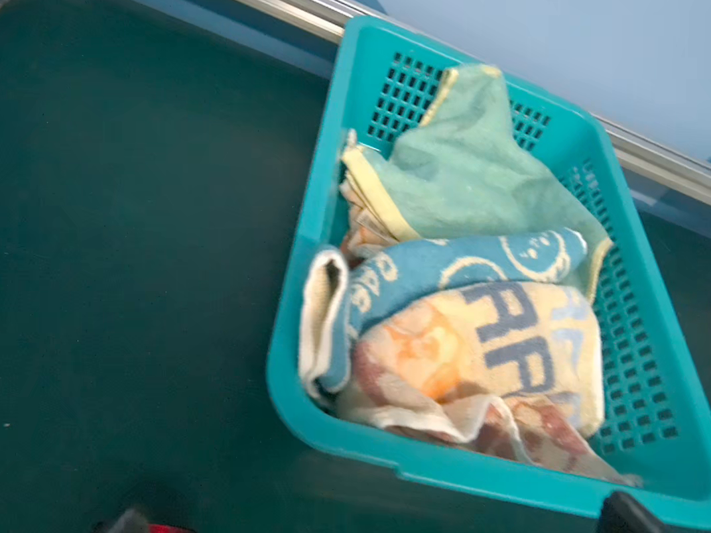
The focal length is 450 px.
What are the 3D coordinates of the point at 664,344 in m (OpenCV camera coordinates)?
(0.201, 0.047, 0.283)

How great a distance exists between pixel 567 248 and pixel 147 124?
34.0cm

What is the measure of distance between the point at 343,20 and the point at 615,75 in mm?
286

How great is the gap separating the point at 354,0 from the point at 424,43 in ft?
0.259

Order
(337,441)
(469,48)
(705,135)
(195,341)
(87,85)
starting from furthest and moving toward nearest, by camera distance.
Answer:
(705,135), (469,48), (87,85), (195,341), (337,441)

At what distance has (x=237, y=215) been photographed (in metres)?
0.350

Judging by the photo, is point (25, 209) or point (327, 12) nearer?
point (25, 209)

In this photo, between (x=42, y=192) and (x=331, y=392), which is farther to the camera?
(x=42, y=192)

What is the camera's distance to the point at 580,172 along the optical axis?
401 millimetres

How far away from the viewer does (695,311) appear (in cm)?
48.1

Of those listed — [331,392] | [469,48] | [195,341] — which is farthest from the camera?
[469,48]

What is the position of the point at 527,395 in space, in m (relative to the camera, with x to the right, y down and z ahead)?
(0.103, 0.072, 0.263)

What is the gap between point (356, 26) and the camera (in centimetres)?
35.3

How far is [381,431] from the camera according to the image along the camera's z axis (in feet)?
0.630

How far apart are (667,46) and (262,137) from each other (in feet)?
1.306

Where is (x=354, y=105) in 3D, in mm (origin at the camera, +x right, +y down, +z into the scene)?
(0, -134, 397)

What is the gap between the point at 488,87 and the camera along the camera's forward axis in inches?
14.86

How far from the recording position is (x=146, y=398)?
0.265 m

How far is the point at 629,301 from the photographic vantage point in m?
0.314

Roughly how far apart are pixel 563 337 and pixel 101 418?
0.273 m

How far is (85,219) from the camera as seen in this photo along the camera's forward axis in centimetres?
31.0

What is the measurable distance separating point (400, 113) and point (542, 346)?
0.806 ft

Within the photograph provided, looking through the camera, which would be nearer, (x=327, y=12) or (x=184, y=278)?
(x=184, y=278)
